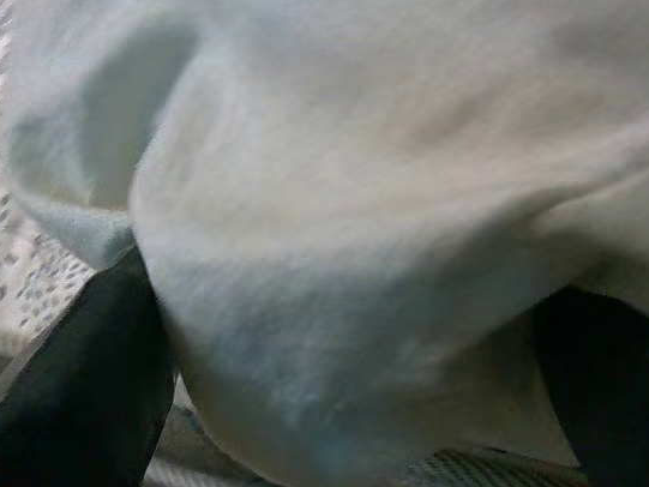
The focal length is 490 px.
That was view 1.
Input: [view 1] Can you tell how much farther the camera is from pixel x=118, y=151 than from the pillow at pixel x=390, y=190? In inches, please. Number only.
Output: 1.0
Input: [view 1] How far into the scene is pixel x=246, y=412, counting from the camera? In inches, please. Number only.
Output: 2.9
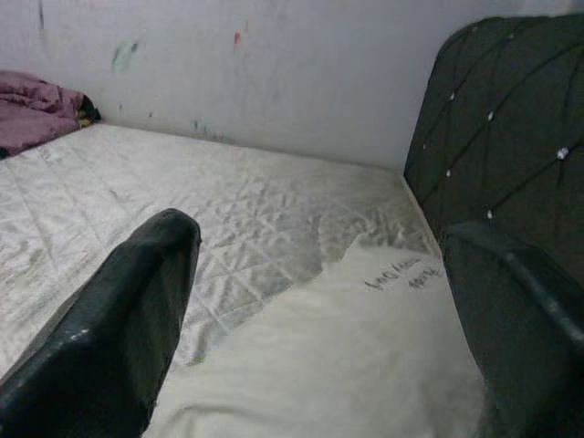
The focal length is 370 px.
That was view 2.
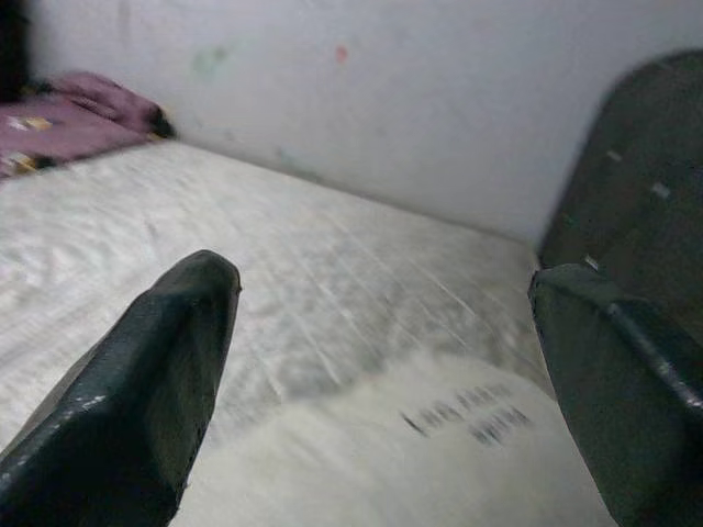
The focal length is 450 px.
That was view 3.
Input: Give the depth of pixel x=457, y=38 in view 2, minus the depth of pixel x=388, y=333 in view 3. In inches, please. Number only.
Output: 13.2
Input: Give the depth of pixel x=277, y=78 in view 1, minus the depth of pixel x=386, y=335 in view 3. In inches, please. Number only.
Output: -29.5
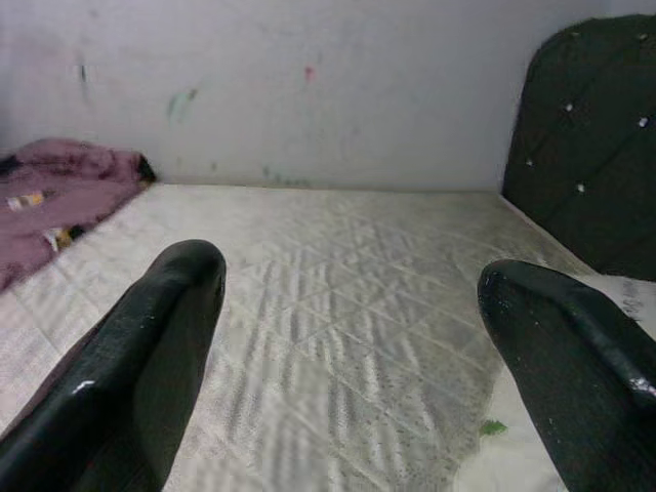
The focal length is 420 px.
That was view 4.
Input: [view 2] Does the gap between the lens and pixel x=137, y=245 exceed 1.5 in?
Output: Yes.
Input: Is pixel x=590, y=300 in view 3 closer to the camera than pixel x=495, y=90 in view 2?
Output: Yes.
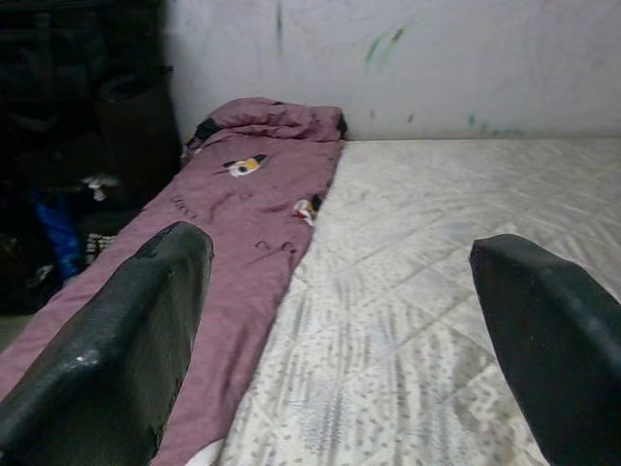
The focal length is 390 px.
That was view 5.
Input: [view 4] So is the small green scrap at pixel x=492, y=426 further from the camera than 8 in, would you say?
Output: Yes.
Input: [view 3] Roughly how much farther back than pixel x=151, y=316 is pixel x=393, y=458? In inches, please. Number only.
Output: 13.0
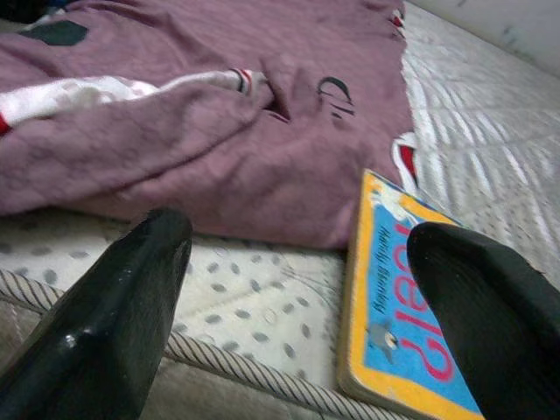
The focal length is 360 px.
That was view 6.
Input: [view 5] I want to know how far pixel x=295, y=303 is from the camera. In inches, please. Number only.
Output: 26.5
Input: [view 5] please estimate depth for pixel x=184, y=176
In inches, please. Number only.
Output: 43.1
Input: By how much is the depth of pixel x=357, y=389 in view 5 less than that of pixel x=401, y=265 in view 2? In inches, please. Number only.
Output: 3.8
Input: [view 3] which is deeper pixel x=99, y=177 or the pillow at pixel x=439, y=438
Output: pixel x=99, y=177
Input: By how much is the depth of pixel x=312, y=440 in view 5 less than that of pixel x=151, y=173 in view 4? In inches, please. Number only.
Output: 39.4
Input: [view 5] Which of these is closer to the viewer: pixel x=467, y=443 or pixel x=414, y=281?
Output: pixel x=467, y=443
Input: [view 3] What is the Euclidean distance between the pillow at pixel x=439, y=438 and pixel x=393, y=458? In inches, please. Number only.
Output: 2.2
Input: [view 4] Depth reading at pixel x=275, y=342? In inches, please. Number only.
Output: 29.0
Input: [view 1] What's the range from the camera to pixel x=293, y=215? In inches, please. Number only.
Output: 2.8
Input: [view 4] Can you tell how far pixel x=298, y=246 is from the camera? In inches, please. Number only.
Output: 42.6
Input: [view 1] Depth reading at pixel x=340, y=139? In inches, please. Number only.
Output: 2.9
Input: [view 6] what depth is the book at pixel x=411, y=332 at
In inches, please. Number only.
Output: 8.6
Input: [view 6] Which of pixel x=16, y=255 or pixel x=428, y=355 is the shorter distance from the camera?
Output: pixel x=16, y=255
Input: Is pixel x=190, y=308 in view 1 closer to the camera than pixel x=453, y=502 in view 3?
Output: Yes.
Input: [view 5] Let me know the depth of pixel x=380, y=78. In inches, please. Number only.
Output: 48.1
